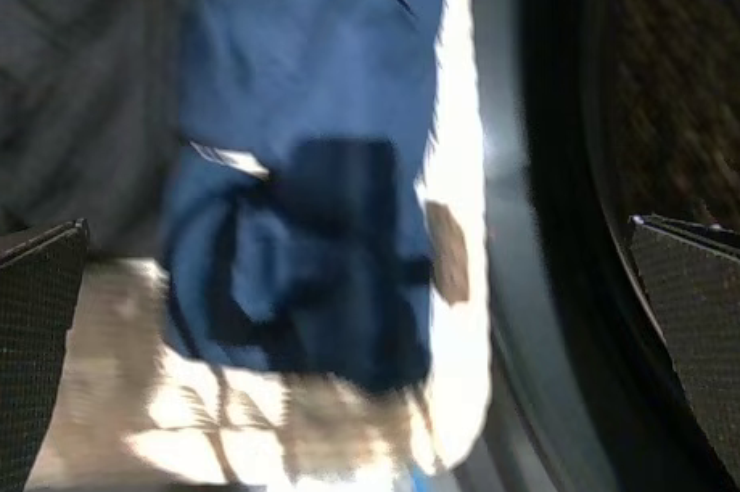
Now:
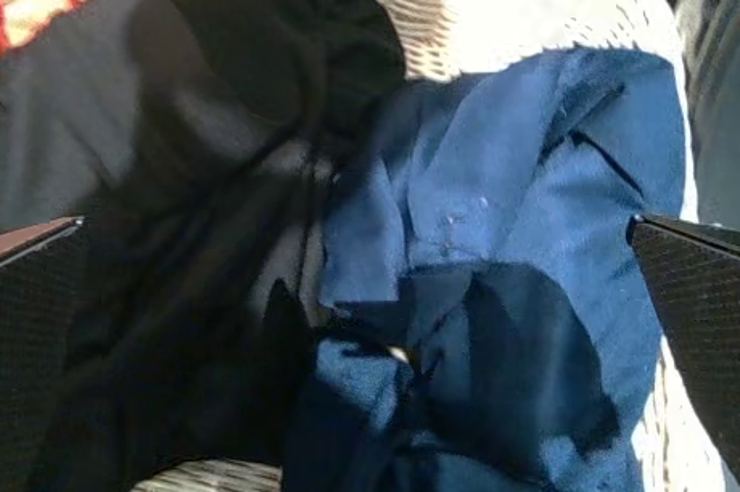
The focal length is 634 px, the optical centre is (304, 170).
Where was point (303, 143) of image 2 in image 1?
out of view
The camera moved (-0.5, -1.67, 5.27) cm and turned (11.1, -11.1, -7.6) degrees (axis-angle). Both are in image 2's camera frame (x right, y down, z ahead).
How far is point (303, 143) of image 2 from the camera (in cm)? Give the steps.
Match in image 1: out of view, so can't triangulate
Depth ≈ 24.4 cm
